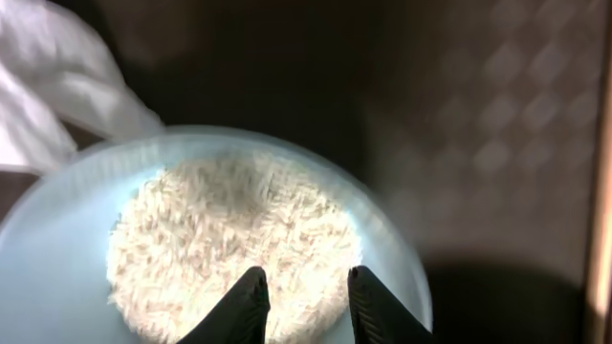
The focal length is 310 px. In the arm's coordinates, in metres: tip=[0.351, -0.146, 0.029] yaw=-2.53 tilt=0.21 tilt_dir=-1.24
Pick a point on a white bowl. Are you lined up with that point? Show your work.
White bowl: pixel (57, 200)
Spot straight below the gripper: (301, 241)
Gap right in the image: about -0.078 m
Gap up in the image: about 0.023 m
Image right, in the arm's axes = (cos(yaw), sin(yaw)) = (cos(-2.53), sin(-2.53)) = (-0.819, -0.574)
Image up, in the arm's axes = (-sin(yaw), cos(yaw)) = (0.574, -0.819)
Move = gap right * image right + gap up * image up = -0.078 * (-0.819, -0.574) + 0.023 * (0.574, -0.819) = (0.077, 0.026) m
New position = tip + move = (0.351, -0.146) + (0.077, 0.026) = (0.428, -0.120) m
Length of the move = sqrt(0.077^2 + 0.026^2) = 0.081 m
Lined up (within 0.02 m)? 0.081 >= 0.02, so no
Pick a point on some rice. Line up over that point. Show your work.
Rice: pixel (229, 229)
Spot straight below the gripper: (301, 241)
Gap right in the image: about -0.027 m
Gap up in the image: about 0.005 m
Image right, in the arm's axes = (cos(yaw), sin(yaw)) = (cos(-2.53), sin(-2.53)) = (-0.819, -0.574)
Image up, in the arm's axes = (-sin(yaw), cos(yaw)) = (0.574, -0.819)
Move = gap right * image right + gap up * image up = -0.027 * (-0.819, -0.574) + 0.005 * (0.574, -0.819) = (0.025, 0.011) m
New position = tip + move = (0.351, -0.146) + (0.025, 0.011) = (0.376, -0.135) m
Length of the move = sqrt(0.025^2 + 0.011^2) = 0.027 m
Lined up before the move (within 0.02 m)? 0.027 >= 0.02, so no
